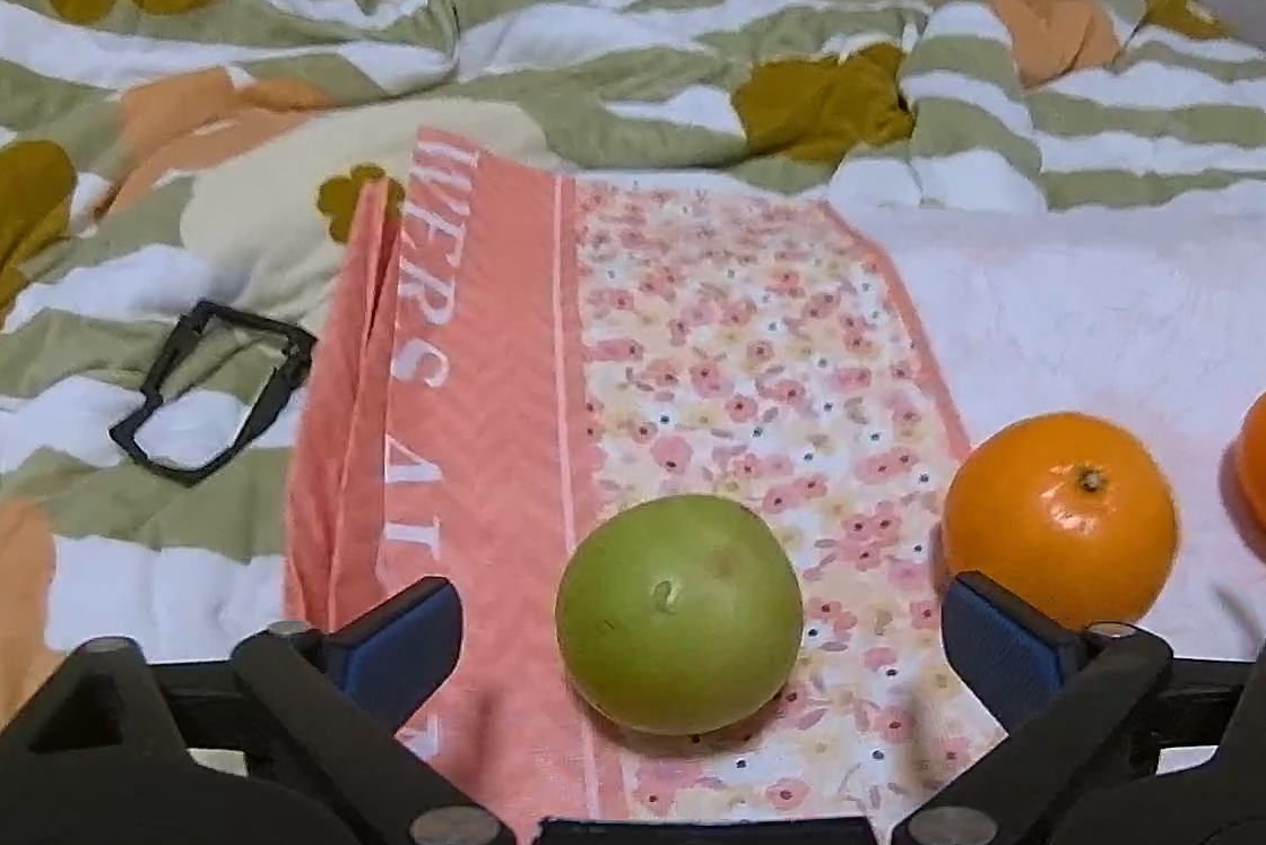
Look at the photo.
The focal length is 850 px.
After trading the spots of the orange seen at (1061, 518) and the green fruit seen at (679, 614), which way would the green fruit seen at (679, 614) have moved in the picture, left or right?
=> right
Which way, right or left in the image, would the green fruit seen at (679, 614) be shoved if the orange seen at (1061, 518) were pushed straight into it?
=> left
